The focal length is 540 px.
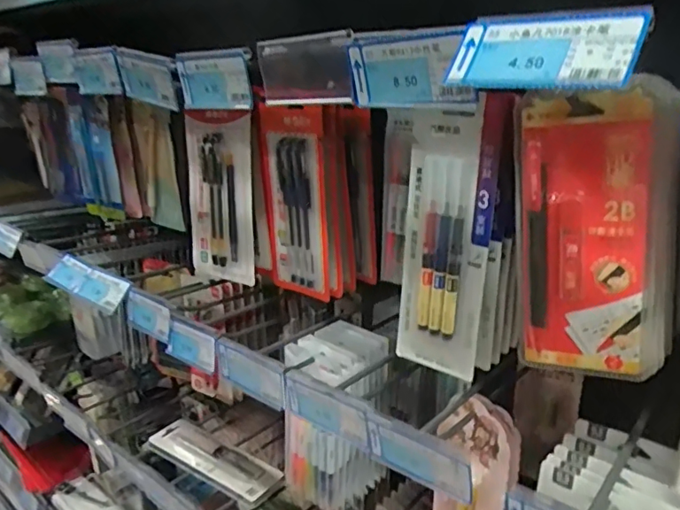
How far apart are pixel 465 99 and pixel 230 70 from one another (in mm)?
193

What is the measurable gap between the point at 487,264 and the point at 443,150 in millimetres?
88

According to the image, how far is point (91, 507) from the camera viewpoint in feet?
3.610

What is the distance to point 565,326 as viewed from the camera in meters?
0.358

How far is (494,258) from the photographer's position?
1.297ft

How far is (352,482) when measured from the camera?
611 mm

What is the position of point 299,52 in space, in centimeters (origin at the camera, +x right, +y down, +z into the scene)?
(-2.9, -14.4, 38.3)

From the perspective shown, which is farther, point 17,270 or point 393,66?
point 17,270

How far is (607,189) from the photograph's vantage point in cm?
32.2

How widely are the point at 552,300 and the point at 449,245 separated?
3.06 inches

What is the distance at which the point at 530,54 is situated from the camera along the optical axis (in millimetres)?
252

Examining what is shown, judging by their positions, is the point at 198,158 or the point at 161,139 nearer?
the point at 198,158

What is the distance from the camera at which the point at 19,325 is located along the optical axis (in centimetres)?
107.4

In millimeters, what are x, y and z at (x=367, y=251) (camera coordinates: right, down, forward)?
(30, -3, 586)

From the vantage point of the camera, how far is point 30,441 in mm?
1154

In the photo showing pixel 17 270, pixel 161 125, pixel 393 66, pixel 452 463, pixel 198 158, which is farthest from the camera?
pixel 17 270

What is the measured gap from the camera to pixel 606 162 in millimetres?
320

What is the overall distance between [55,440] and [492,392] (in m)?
1.206

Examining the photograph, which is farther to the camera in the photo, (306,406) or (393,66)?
(306,406)

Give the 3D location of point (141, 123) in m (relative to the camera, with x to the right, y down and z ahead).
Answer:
(-0.246, -0.163, 0.667)

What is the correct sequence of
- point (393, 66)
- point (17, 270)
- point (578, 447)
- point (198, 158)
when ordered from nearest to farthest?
1. point (393, 66)
2. point (578, 447)
3. point (198, 158)
4. point (17, 270)

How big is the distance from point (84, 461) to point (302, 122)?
1156 millimetres

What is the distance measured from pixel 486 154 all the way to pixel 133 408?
81.7 centimetres
